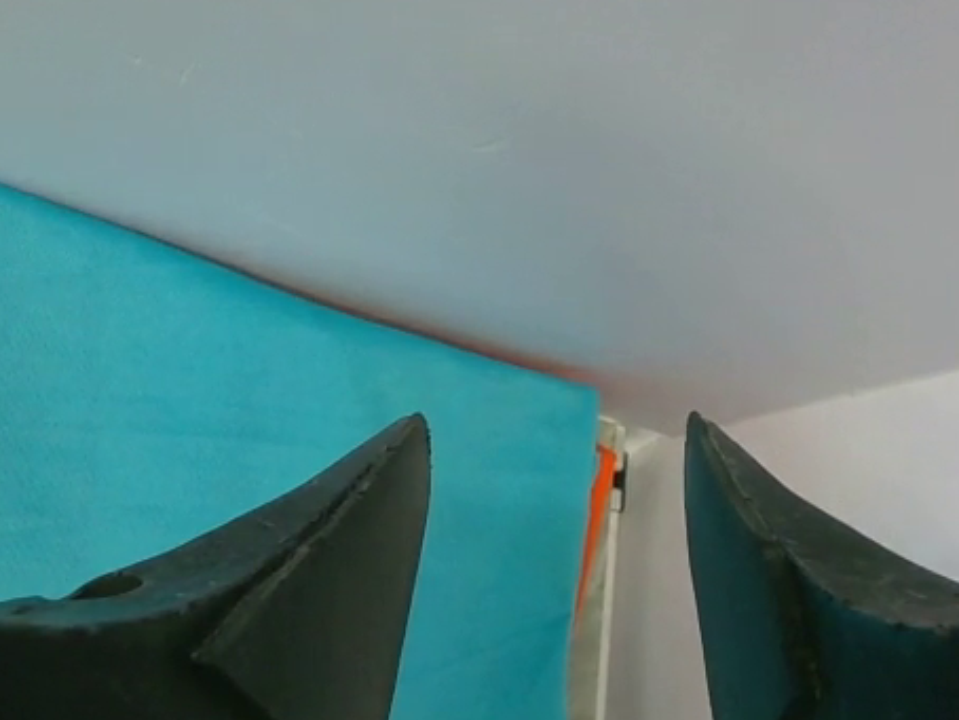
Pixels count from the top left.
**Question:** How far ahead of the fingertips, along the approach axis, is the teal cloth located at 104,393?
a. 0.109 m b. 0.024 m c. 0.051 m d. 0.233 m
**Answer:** c

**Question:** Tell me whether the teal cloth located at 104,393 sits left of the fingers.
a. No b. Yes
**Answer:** b

